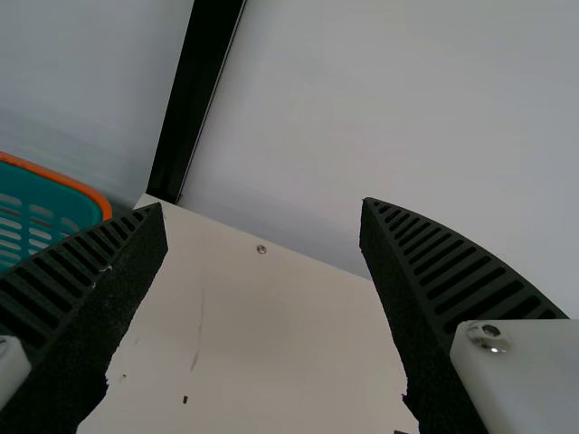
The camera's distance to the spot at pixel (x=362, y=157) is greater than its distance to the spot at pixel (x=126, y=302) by 358 mm.
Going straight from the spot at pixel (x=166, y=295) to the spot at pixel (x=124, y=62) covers 265 mm.
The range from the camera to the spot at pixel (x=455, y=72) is 393 mm.
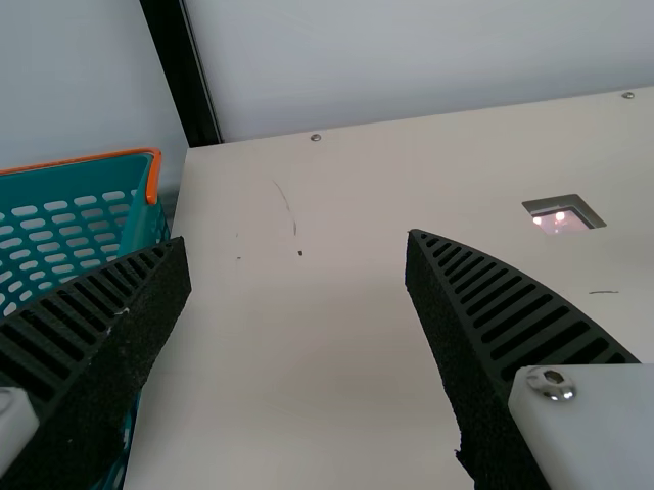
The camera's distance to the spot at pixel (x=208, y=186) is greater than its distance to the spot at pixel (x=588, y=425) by 404 mm.
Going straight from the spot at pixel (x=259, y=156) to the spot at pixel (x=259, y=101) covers 100 mm.
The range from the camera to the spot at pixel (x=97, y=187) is 441 mm.
